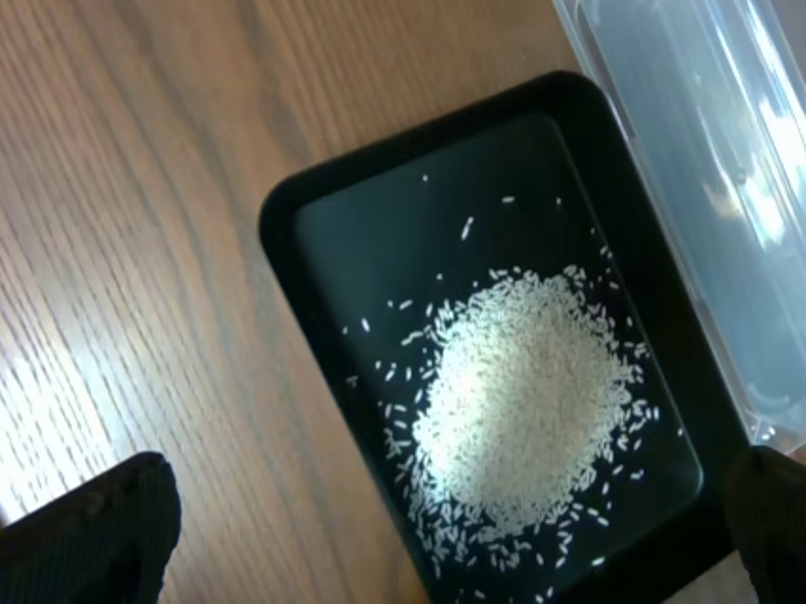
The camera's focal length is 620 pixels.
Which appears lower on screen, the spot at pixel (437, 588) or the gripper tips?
the spot at pixel (437, 588)
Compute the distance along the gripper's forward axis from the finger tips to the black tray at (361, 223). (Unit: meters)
0.218 m
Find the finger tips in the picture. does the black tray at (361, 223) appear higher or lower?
higher
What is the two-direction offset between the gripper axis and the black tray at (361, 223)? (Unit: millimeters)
44 mm to the left / 46 mm down
